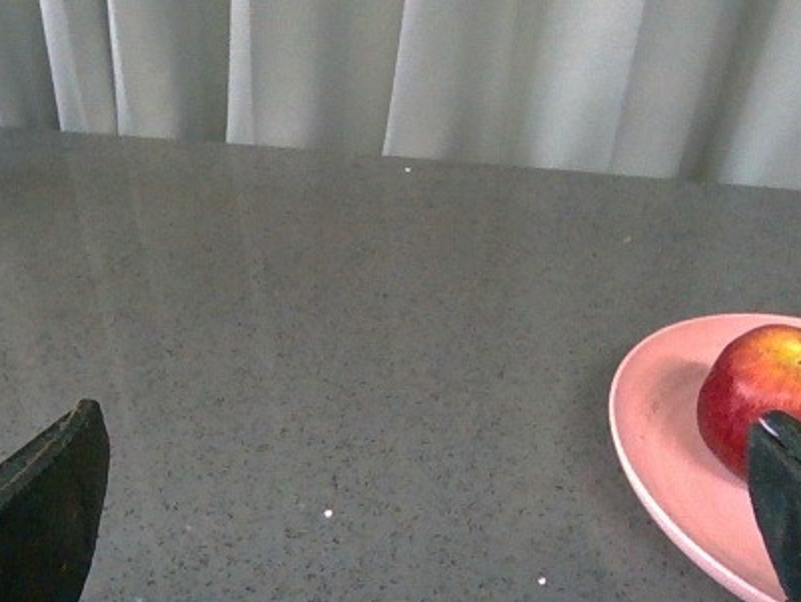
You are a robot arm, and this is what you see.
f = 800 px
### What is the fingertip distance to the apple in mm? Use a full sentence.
The gap from the gripper tips to the apple is around 338 millimeters.

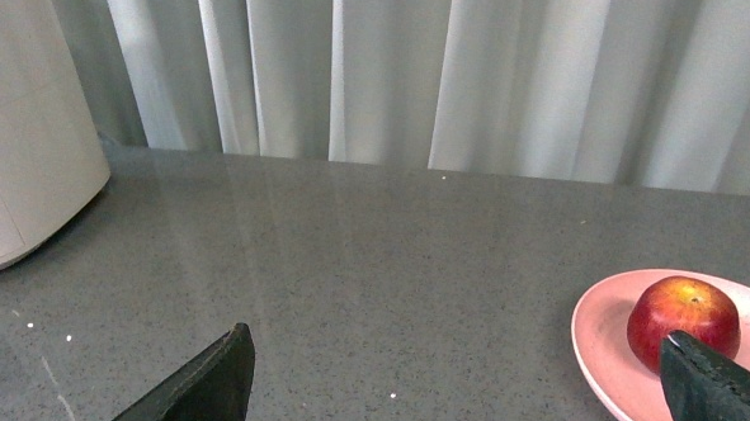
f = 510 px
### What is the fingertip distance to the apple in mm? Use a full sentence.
The gap from the gripper tips to the apple is around 338 millimeters.

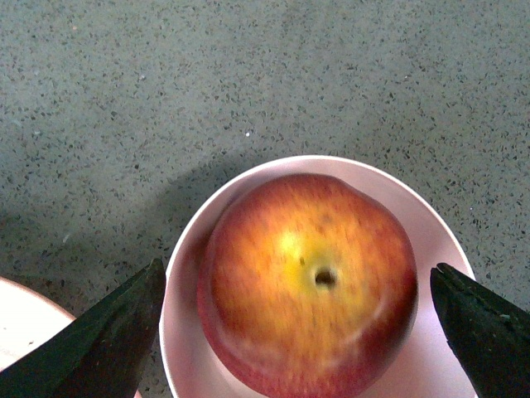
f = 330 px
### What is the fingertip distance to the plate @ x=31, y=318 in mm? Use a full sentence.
The gap from the gripper tips to the plate @ x=31, y=318 is around 102 millimeters.

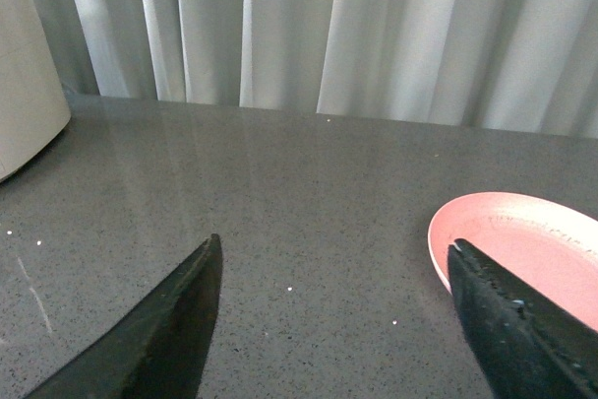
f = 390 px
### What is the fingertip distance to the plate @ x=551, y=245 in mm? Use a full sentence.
The gap from the gripper tips to the plate is around 439 millimeters.

